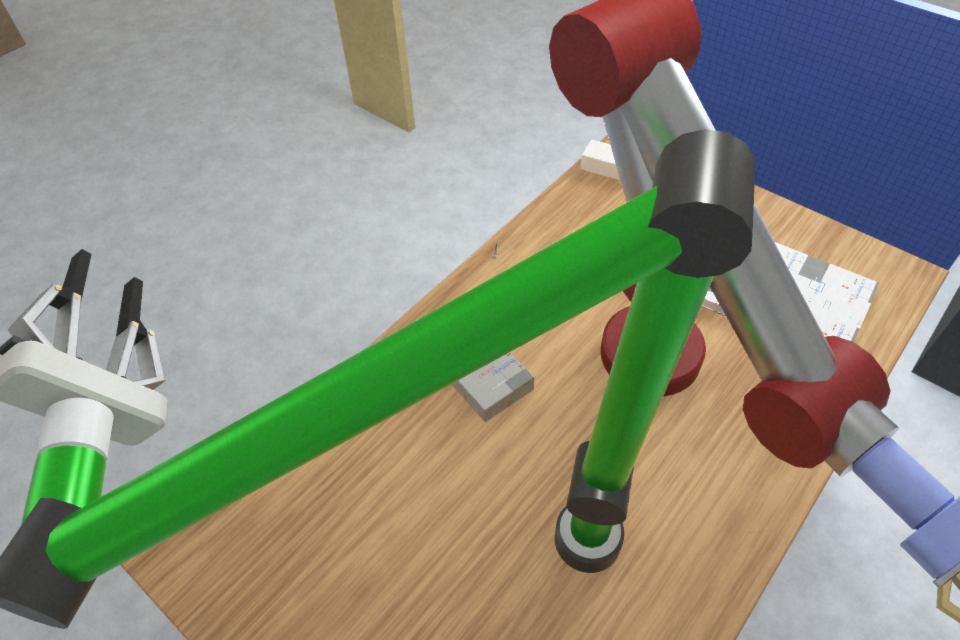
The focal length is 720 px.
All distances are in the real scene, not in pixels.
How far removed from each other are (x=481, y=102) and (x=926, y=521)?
2.269 meters

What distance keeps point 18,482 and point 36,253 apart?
0.815 metres

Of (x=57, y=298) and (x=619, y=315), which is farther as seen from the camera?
(x=619, y=315)

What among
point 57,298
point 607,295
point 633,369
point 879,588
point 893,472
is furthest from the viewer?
point 879,588

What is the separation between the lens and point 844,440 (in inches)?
27.31

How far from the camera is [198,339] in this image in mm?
2006

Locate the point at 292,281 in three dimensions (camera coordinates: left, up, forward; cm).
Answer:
(55.6, 11.4, 213.2)

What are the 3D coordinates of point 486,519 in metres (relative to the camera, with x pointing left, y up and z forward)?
(-0.007, -0.220, 0.794)

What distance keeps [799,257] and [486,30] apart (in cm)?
229.8

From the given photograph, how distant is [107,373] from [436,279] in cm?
161.9

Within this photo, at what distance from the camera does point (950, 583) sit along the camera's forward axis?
638 mm

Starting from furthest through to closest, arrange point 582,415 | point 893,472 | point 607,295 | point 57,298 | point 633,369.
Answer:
point 582,415 > point 893,472 > point 57,298 > point 633,369 > point 607,295

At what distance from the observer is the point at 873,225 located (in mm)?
1277

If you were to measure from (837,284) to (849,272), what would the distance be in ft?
0.102

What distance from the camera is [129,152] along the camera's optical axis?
99.77 inches

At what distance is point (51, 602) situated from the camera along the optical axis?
409mm

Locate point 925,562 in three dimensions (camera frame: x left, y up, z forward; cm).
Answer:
(-40.1, -21.9, 64.8)

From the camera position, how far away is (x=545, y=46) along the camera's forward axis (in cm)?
288.4

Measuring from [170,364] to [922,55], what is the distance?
181.4 cm

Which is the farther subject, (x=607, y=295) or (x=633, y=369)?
(x=633, y=369)

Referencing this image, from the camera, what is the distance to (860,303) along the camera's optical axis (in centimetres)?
94.8

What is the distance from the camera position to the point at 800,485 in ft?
2.652
